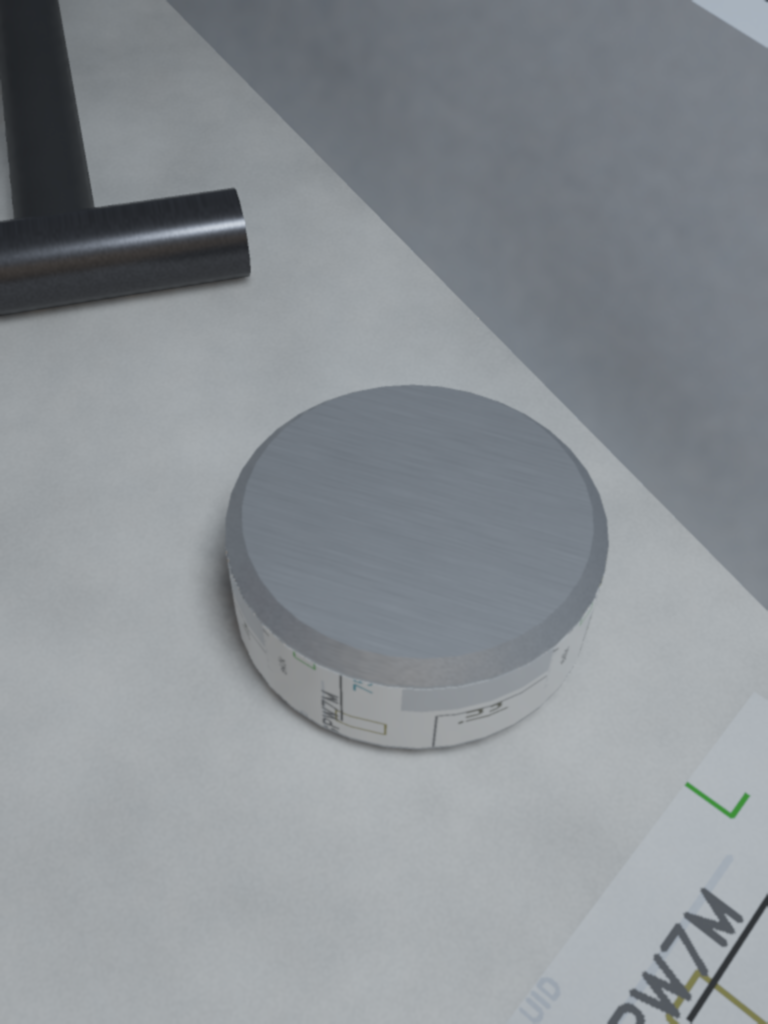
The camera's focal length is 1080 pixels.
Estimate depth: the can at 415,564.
22.7 centimeters
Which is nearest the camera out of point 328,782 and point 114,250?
point 328,782
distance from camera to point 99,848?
22.3 centimeters
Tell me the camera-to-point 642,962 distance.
21.0 centimeters
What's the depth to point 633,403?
27.7 centimeters
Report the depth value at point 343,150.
36.4 centimeters
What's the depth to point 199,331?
32.4 centimeters
